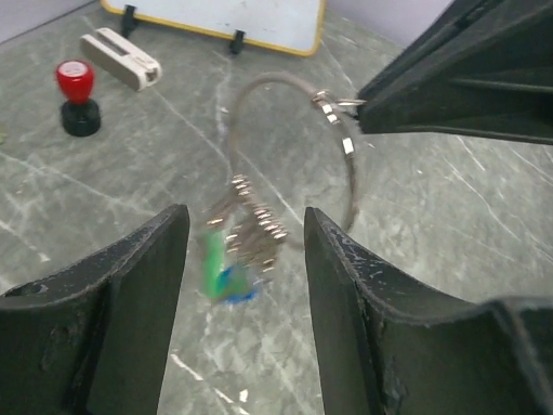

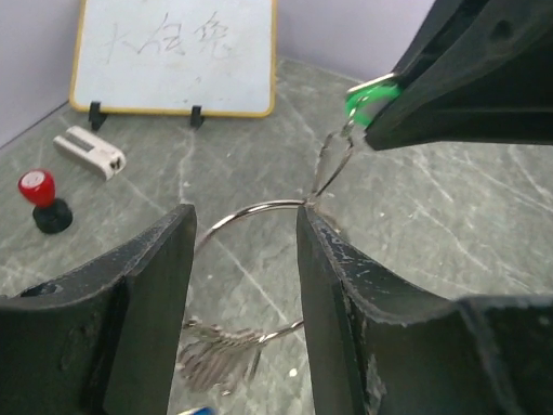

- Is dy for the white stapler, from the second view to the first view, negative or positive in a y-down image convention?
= negative
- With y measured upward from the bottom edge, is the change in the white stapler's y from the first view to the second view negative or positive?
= negative
